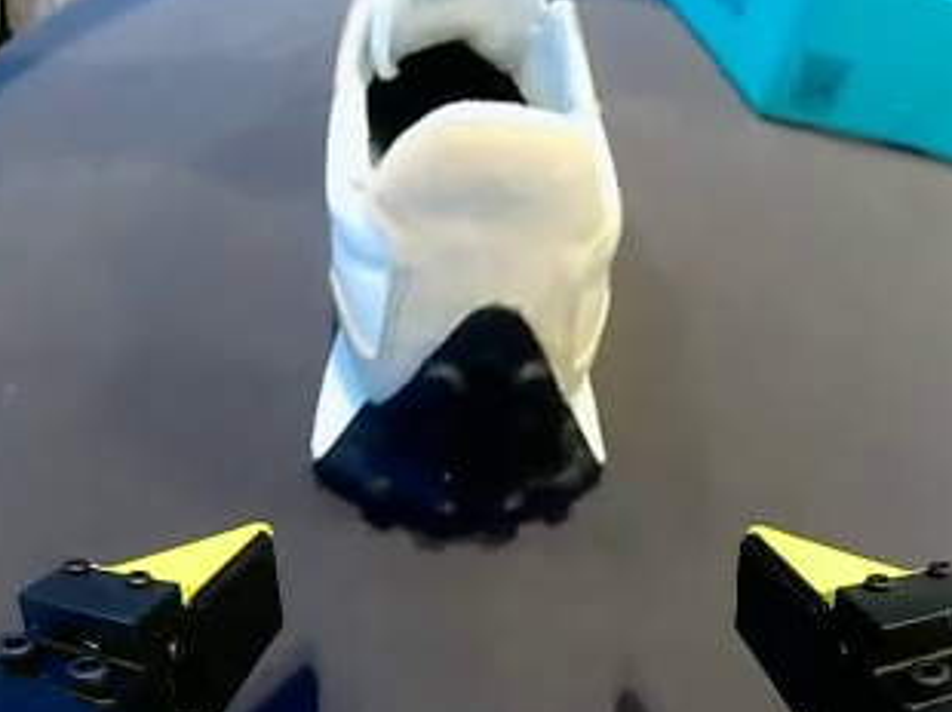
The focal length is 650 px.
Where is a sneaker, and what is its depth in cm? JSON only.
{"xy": [456, 207], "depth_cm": 13.3}
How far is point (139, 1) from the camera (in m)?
0.482
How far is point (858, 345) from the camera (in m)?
0.276
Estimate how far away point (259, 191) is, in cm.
29.4
